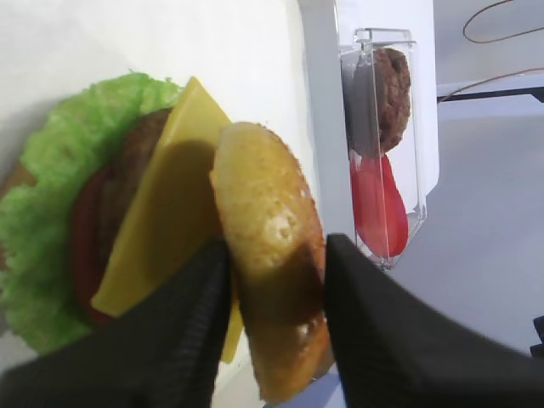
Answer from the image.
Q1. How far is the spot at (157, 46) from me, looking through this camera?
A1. about 7.5 inches

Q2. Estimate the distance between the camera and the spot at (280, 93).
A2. about 11.1 inches

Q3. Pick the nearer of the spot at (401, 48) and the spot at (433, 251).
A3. the spot at (401, 48)

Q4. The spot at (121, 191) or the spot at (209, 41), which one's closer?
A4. the spot at (121, 191)

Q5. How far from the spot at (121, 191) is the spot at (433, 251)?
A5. about 68.0 inches

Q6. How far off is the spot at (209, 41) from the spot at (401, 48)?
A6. about 8.7 inches

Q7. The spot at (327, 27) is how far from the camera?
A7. about 11.9 inches

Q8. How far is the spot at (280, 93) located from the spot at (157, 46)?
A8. about 4.2 inches

